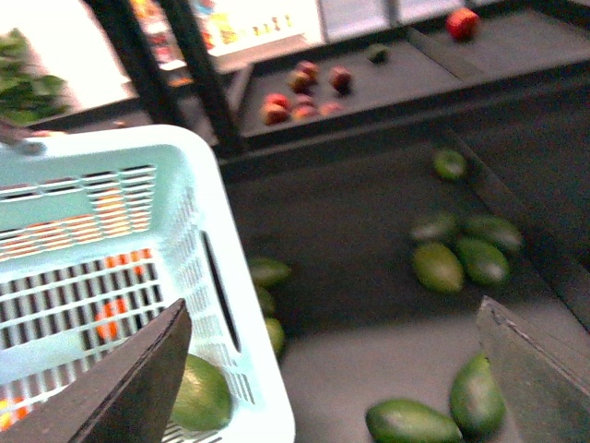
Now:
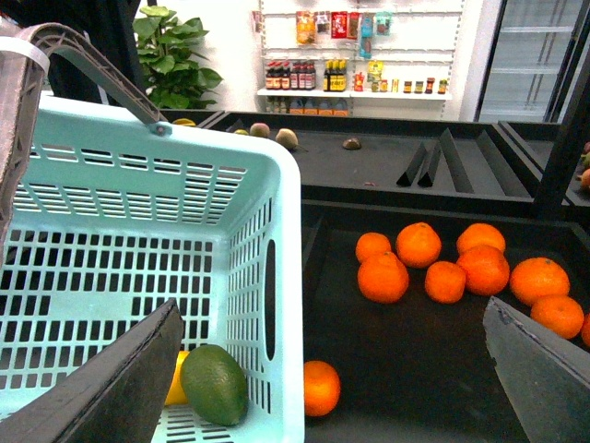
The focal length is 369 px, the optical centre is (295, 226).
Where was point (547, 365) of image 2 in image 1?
on the gripper
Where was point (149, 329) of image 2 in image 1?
on the gripper
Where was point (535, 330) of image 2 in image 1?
on the gripper
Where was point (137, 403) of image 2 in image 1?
on the gripper
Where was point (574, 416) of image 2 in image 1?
on the gripper
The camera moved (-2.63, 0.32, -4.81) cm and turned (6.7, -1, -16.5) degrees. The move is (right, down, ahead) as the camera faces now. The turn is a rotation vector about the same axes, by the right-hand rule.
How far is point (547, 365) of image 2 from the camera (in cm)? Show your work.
In image 1: it moves with the camera, so can't triangulate
Estimated depth ~ 7.7 cm
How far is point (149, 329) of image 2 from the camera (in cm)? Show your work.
In image 1: it moves with the camera, so can't triangulate
Estimated depth ~ 8.3 cm
